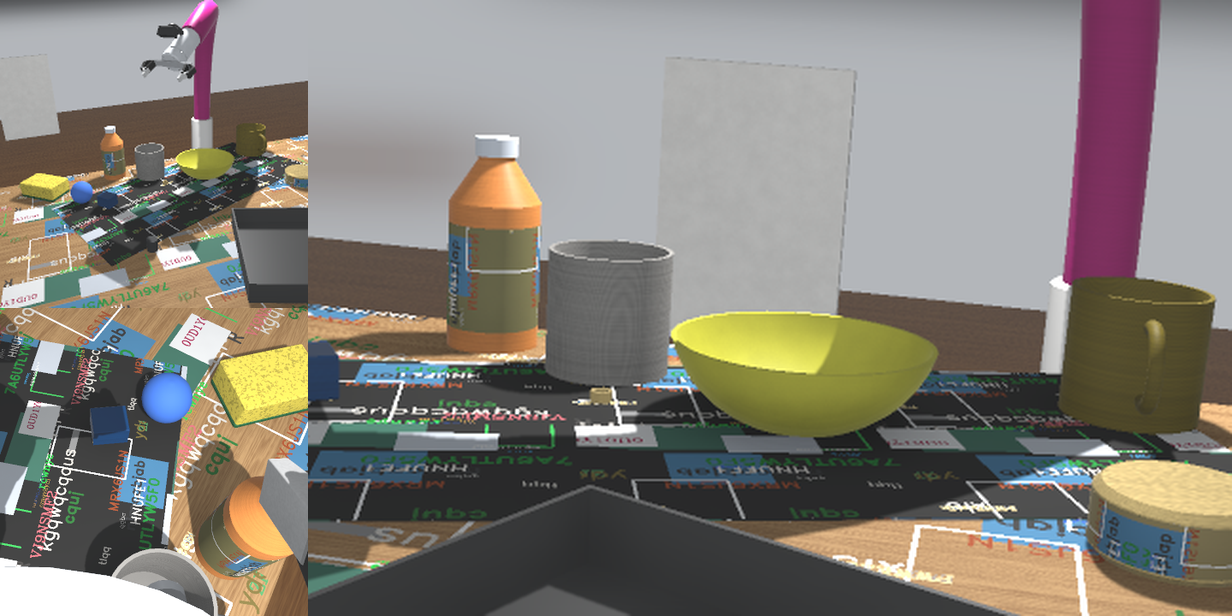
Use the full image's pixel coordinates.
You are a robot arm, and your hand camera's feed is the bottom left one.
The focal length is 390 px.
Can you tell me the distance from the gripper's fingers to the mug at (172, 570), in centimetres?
roughly 26.3 centimetres

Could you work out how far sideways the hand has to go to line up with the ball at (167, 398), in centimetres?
8.8 centimetres to the right

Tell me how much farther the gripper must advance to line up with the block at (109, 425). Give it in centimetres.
roughly 29.4 centimetres

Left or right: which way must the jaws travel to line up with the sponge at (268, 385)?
right

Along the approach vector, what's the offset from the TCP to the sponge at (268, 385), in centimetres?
roughly 33.0 centimetres

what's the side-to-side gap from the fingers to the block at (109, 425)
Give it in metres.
0.027 metres to the right

